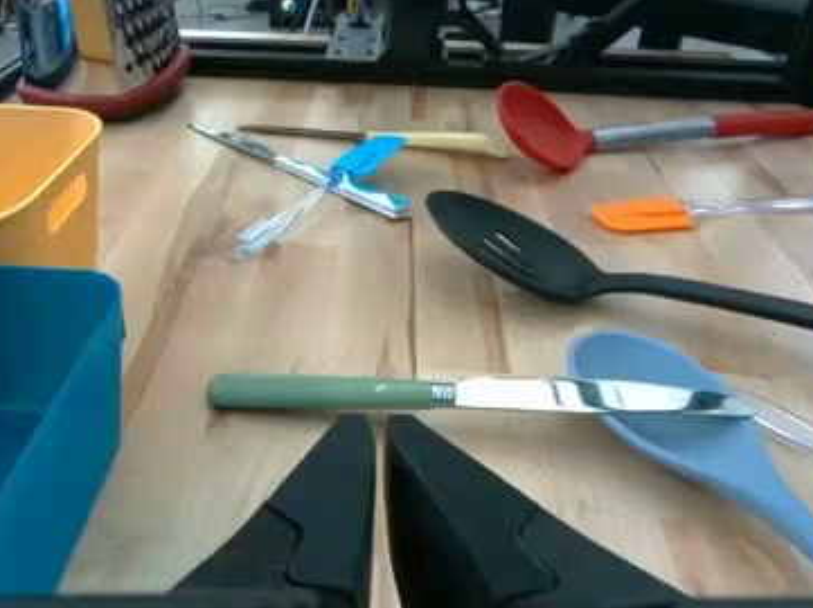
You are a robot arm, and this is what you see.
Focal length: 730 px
How far off are the gripper fingertips from the shiny blade seen at (x=681, y=404)?
That's about 20.4 centimetres.
